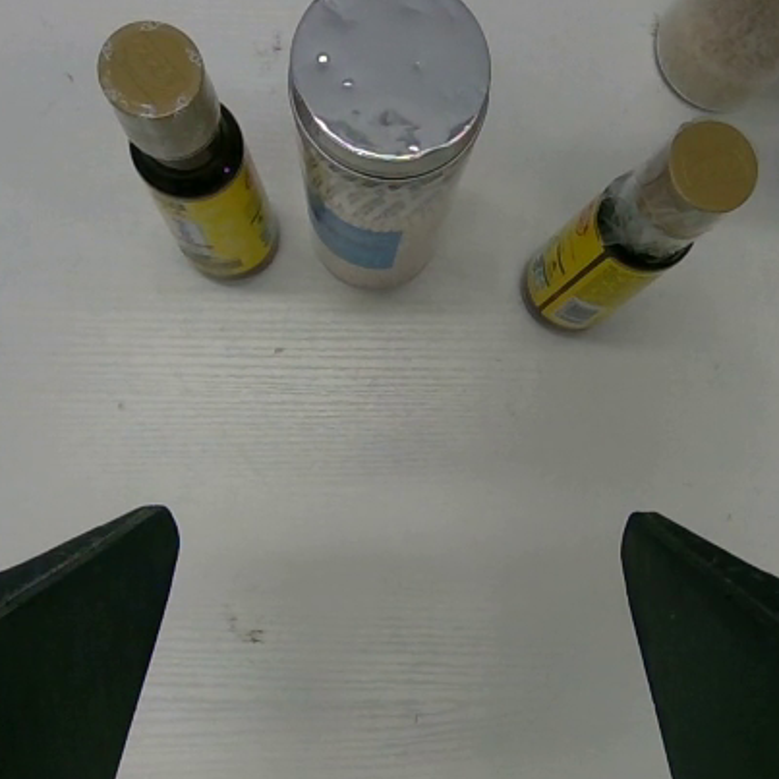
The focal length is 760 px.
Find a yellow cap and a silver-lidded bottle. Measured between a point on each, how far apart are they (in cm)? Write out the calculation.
Yellow cap: at (153, 78), depth ≈ 19.8 cm
Silver-lidded bottle: at (389, 58), depth ≈ 20.7 cm
Gap across the image ≈ 6.3 cm
Depth gap = 20.7 − 19.8 = 0.9 cm
Straight-line distance = √(gap across the image² + depth gap²) = √(6.3² + 0.9²) = 6.4 cm
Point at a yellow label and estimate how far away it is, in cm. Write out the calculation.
Position in the image: (578, 285)
Opposite edges: (554, 237), (613, 309)
Apparent span = √((613 − 554)² + (309 − 237)²) = 93 px
Physical span ≈ 3.8 cm
Depth = focal length × physical span ÷ apparent span = 760 × 3.8 ÷ 93 = 31.1 cm
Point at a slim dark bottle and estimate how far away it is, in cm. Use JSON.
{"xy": [188, 145], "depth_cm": 21.7}
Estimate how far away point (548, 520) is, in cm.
35.6
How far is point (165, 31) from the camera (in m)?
0.199
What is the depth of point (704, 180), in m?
0.215
